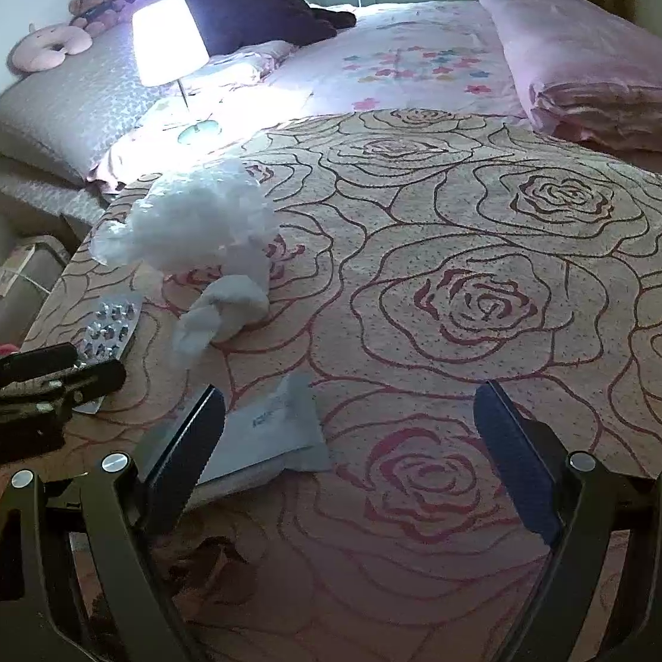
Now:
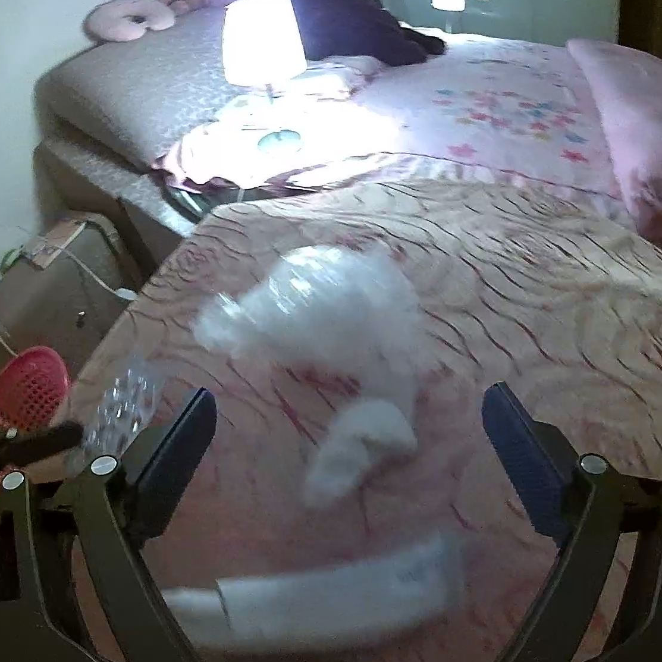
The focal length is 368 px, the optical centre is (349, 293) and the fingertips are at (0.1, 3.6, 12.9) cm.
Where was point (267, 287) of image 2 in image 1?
[139, 203]
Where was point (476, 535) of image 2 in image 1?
[334, 383]
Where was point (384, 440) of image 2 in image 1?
[233, 299]
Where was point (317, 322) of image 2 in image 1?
[175, 217]
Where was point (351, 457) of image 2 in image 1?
[205, 318]
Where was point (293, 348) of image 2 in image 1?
[162, 244]
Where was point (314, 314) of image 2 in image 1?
[171, 211]
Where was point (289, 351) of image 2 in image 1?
[160, 248]
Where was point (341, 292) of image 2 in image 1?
[191, 191]
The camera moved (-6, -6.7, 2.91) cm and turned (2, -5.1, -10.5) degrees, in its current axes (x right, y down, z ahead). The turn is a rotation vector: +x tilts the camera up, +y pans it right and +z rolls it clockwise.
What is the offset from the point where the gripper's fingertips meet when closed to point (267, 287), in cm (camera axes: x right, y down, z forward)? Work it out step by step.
In image 1: (139, 203)
Lens distortion: too large to triangulate
Estimated depth ≈ 18.3 cm
Right of the camera = (x - centre x) * depth / focal length = (267 - 349) * 18.3 / 368 = -4.1 cm
Down from the camera = (y - centre y) * depth / focal length = (287 - 293) * 18.3 / 368 = -0.3 cm
Offset = (right, down, depth) - fingertips = (-4.1, -0.3, 18.3) - (0.1, 3.6, 12.9) = (-4.2, -3.9, 5.4) cm
Would the fingertips close on that exact spot? no
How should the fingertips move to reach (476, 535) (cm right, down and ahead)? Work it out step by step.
In image 1: (334, 383)
Lens distortion: too large to triangulate
Estimated depth ≈ 14.0 cm
Right of the camera ≈ 6.0 cm
Down from the camera ≈ 11.5 cm
Offset = (right, down, depth) - fingertips = (6.0, 11.5, 14.0) - (0.1, 3.6, 12.9) = (5.9, 7.9, 1.1) cm
Would the fingertips close on that exact spot? no
